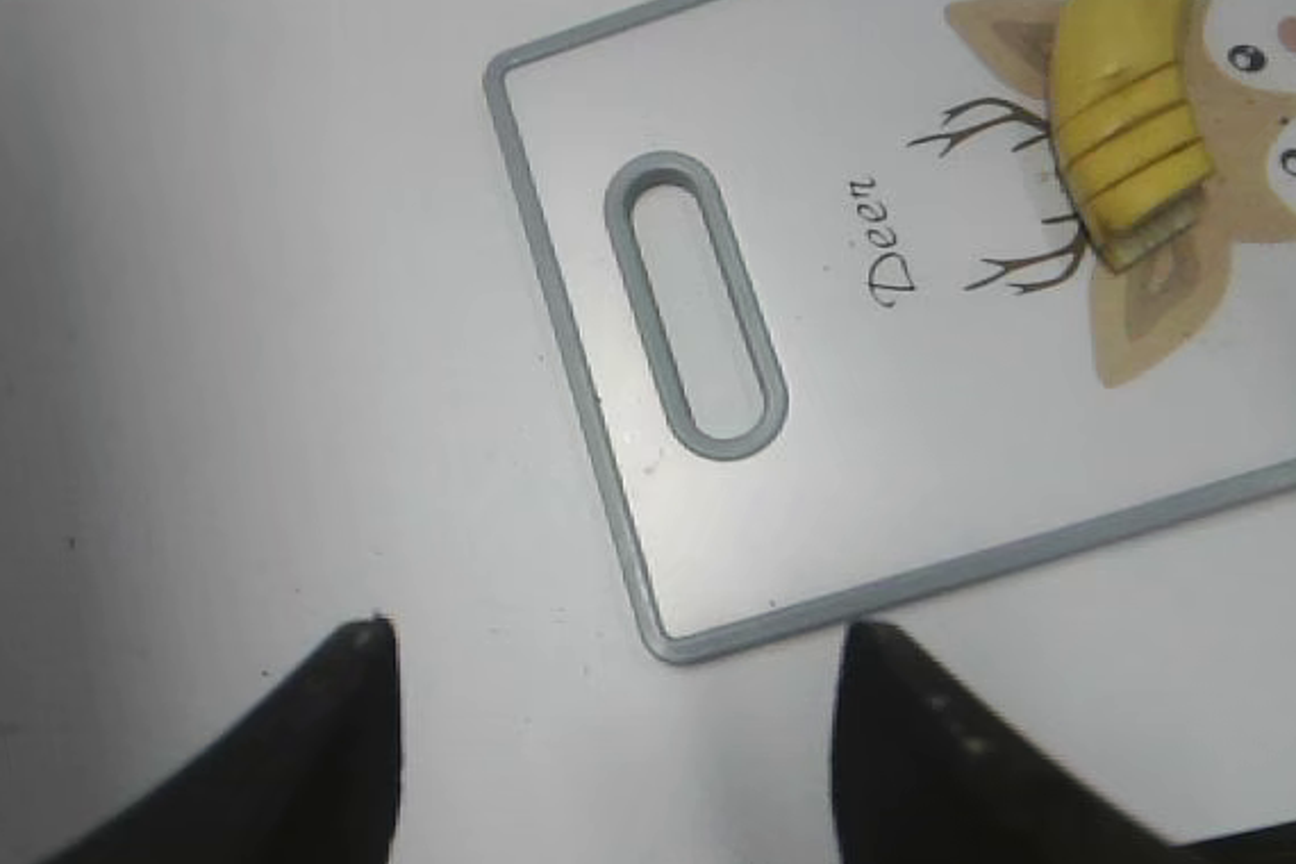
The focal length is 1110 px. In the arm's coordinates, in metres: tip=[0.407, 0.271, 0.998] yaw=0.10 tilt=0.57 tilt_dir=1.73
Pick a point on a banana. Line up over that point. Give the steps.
Banana: at (1135, 160)
Spot straight below the gripper: (633, 673)
Gap right in the image ~ 0.146 m
Gap up in the image ~ 0.148 m
Image right, in the arm's axes = (cos(yaw), sin(yaw)) = (cos(0.10), sin(0.10)) = (0.995, 0.100)
Image up, in the arm's axes = (-sin(yaw), cos(yaw)) = (-0.100, 0.995)
Move = gap right * image right + gap up * image up = 0.146 * (0.995, 0.100) + 0.148 * (-0.100, 0.995) = (0.130, 0.162) m
Target = tip + move = (0.407, 0.271) + (0.130, 0.162) = (0.537, 0.433) m
Length of the move = sqrt(0.130**2 + 0.162**2) = 0.208 m
Already lined up (within 0.02 m)? 0.208 >= 0.02, so no
